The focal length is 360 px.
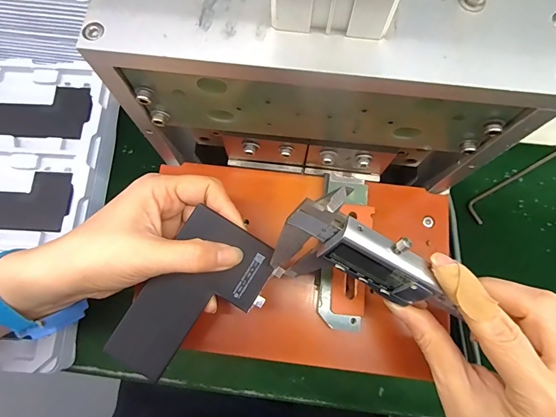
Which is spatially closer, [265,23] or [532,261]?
[265,23]

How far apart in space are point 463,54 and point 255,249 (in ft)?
0.494

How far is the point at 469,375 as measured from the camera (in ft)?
0.636

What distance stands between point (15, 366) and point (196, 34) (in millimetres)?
333

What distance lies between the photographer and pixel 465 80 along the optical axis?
16.1 cm

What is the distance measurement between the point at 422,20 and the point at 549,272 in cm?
34.5

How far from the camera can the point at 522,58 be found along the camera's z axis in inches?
6.38

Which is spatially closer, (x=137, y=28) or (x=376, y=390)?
(x=137, y=28)

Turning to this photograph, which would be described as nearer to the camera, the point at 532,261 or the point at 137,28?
the point at 137,28

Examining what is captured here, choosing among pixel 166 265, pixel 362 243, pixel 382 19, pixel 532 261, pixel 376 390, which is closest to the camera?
pixel 382 19

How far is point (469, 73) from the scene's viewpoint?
6.34 inches

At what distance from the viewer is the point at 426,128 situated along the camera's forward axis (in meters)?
0.207

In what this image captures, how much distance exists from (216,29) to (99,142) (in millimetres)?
273

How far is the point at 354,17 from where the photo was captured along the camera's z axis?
0.152m

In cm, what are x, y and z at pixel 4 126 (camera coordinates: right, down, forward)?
(-29.2, -8.8, 38.0)

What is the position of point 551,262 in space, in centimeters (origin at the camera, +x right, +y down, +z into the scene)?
(28.9, 5.7, 38.5)

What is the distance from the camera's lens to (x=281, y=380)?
1.155 feet

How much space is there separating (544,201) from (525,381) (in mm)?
312

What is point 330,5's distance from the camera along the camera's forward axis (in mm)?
149

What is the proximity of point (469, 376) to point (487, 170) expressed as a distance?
28.9cm

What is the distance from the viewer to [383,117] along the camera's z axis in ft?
0.655

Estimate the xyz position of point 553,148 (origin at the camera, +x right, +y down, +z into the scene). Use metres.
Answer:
(0.314, -0.068, 0.415)

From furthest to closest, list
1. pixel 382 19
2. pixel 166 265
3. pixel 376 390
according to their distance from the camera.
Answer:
pixel 376 390 > pixel 166 265 > pixel 382 19
